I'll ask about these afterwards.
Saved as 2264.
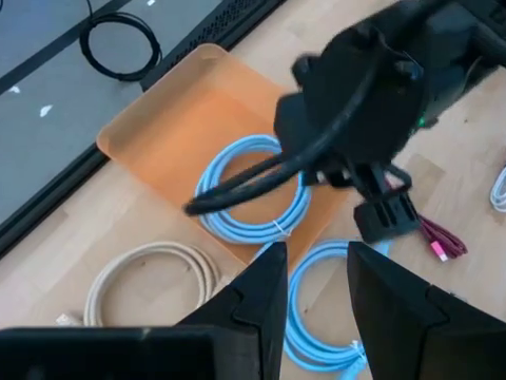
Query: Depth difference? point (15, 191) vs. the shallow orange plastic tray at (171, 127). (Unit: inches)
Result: 35.6 inches
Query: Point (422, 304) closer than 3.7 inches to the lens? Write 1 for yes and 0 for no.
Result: 1
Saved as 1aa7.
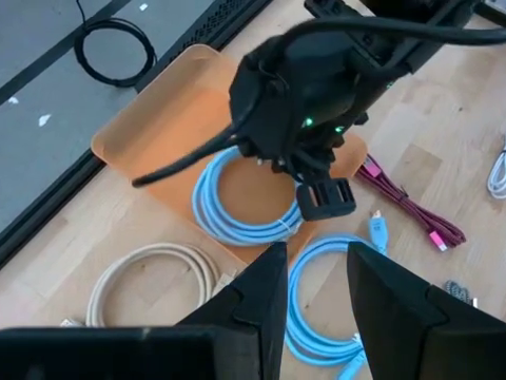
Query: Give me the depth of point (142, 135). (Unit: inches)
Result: 18.0 inches
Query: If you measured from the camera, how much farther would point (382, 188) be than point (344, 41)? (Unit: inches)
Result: 8.3 inches
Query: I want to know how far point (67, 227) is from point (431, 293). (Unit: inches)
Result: 17.1 inches
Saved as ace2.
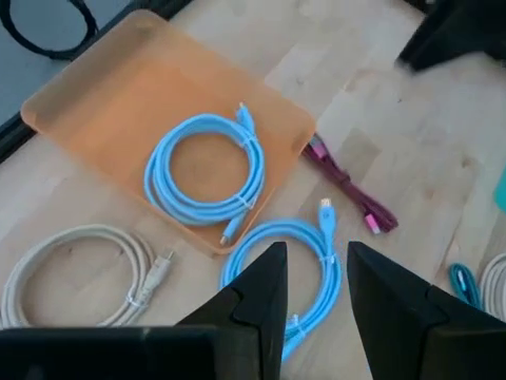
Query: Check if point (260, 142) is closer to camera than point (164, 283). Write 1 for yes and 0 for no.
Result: 0
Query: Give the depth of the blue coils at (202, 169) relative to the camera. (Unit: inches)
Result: 16.7 inches
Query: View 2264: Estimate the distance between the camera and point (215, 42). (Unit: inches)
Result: 19.5 inches
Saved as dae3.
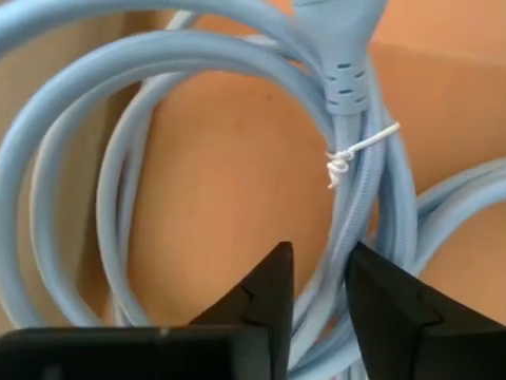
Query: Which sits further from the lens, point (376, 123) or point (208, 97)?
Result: point (208, 97)
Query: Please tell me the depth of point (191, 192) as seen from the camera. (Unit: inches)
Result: 5.5 inches
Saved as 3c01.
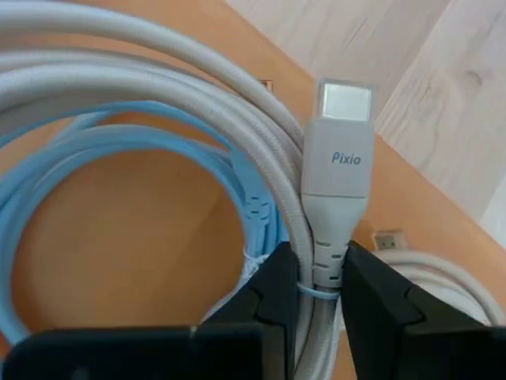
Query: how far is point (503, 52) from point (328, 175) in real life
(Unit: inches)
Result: 7.5 inches
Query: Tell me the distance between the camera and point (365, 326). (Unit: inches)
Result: 2.9 inches
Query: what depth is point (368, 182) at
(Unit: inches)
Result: 3.6 inches
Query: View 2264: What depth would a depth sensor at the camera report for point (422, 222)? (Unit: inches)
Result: 15.6 inches
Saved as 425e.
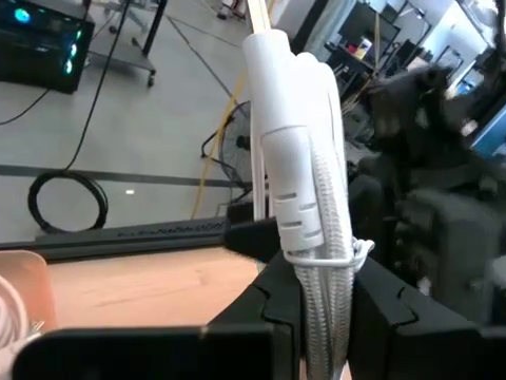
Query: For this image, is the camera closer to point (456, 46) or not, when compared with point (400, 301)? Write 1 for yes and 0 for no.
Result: 0
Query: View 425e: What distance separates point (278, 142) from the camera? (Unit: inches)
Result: 3.1 inches
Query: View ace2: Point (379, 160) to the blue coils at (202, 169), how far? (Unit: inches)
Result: 9.3 inches
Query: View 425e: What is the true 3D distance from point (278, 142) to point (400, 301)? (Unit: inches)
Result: 1.7 inches
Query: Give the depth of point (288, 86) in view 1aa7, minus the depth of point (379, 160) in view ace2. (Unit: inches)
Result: -10.0 inches
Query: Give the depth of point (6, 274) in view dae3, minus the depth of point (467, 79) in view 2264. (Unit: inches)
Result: -2.6 inches
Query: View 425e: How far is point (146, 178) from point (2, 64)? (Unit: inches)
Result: 39.5 inches
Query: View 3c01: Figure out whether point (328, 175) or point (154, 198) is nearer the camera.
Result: point (328, 175)
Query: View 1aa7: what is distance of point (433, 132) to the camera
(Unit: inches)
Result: 17.7 inches
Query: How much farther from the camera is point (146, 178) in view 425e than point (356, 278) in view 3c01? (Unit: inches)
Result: 76.0 inches
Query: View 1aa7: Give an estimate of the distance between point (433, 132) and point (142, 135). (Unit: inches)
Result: 15.4 inches
